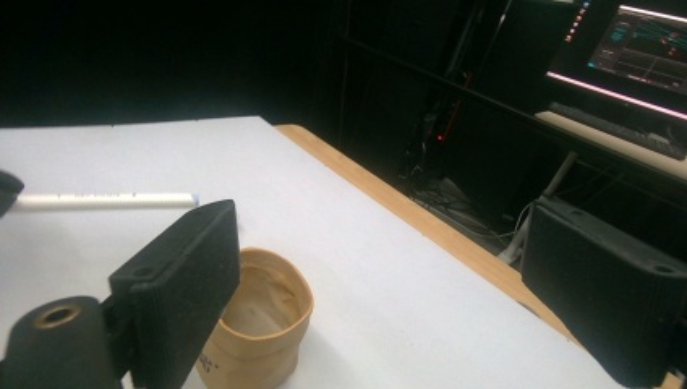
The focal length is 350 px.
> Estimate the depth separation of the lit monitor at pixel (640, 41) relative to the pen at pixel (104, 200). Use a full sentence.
Taking the pen at pixel (104, 200) as the reference, the lit monitor at pixel (640, 41) is farther away by 0.97 m.
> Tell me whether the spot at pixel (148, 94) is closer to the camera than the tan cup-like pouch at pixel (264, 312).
no
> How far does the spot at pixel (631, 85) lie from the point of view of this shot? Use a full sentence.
Measured from the camera, the spot at pixel (631, 85) is 1.28 m away.
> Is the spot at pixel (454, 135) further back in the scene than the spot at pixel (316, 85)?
yes
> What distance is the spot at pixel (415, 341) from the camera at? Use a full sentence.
The depth of the spot at pixel (415, 341) is 0.32 m.
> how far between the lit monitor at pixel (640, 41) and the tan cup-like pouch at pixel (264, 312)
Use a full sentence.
The distance of the lit monitor at pixel (640, 41) from the tan cup-like pouch at pixel (264, 312) is about 1.60 m.
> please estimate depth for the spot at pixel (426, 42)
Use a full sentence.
The spot at pixel (426, 42) is at a depth of 1.44 m.
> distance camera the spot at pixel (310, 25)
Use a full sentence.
Looking through the camera, the spot at pixel (310, 25) is about 1.47 m away.
